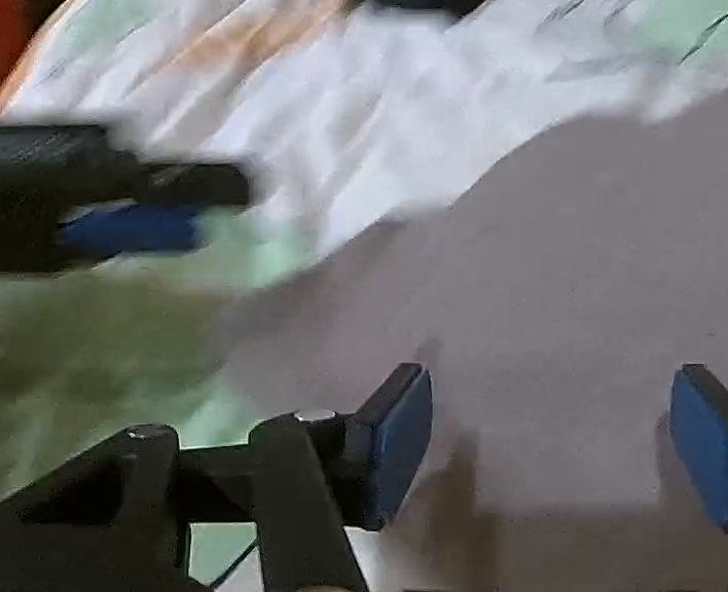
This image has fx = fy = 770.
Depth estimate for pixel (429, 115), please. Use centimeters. about 54.8 centimeters
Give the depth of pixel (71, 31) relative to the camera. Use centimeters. about 85.8 centimeters
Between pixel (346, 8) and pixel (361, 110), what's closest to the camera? pixel (361, 110)
